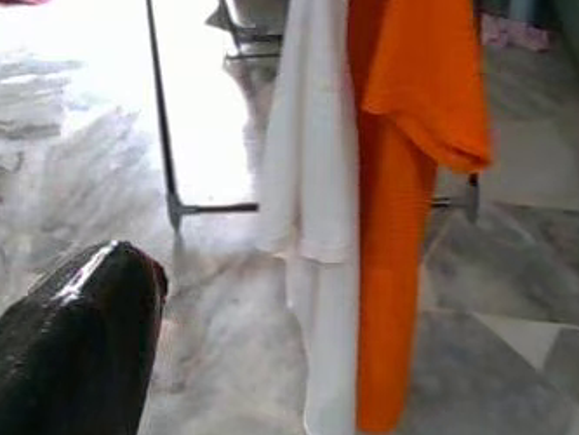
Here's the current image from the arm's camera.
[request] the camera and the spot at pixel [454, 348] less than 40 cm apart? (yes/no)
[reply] no
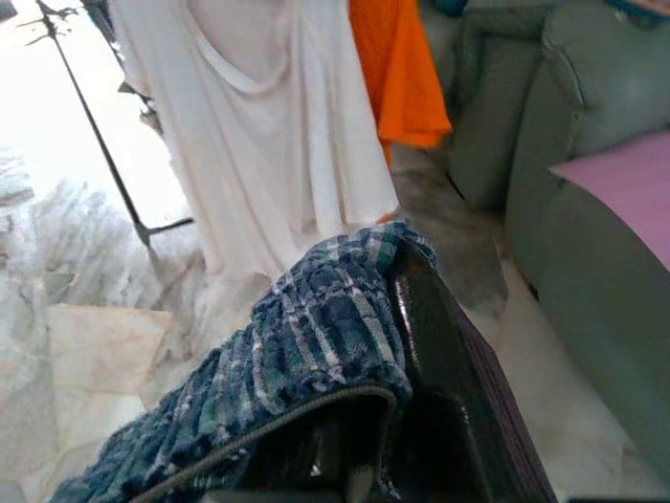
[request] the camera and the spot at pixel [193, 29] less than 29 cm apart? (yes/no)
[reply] no
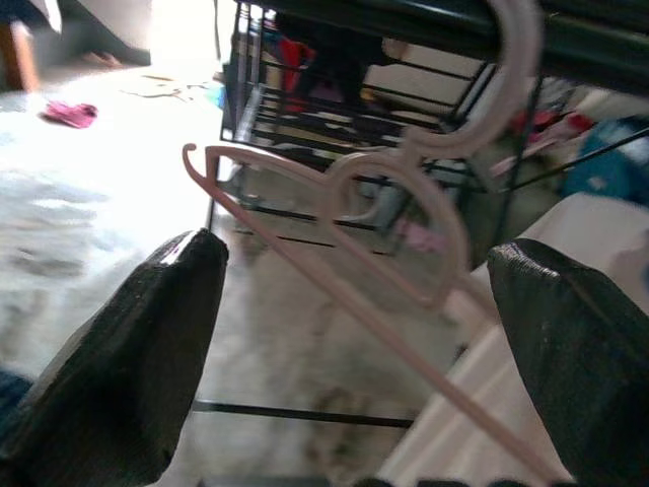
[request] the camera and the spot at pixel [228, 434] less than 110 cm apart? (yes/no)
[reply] yes
